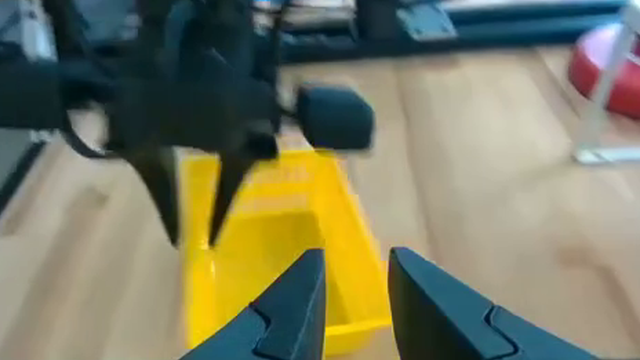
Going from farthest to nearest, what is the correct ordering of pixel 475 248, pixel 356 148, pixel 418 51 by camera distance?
pixel 418 51 > pixel 475 248 > pixel 356 148

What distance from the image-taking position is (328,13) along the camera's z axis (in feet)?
1.90

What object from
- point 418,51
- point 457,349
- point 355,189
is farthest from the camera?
point 418,51

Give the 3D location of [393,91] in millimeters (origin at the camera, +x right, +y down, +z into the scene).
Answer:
(79, -94, 482)

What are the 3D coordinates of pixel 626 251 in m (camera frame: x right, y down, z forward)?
(0.220, 0.051, 0.315)

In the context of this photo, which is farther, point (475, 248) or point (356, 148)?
point (475, 248)

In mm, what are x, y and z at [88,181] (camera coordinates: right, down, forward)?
(-217, 2, 423)

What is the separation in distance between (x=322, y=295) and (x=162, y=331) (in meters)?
0.26

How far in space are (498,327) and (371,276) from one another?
196mm

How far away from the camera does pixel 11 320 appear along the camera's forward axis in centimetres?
32.0

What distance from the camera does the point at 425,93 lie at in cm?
47.5

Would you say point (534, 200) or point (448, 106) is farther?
point (448, 106)

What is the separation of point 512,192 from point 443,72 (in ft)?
0.61

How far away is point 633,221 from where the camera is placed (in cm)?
33.4

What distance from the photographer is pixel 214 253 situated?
340 mm

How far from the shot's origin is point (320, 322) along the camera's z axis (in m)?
0.08

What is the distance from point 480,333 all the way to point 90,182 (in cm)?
42.9

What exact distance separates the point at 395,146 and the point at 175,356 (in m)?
0.25

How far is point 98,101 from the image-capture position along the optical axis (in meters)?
0.23

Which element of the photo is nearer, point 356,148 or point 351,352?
point 356,148

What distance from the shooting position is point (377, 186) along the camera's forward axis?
1.259 ft

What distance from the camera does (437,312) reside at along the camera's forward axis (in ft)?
0.24

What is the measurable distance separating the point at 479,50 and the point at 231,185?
39.6 centimetres
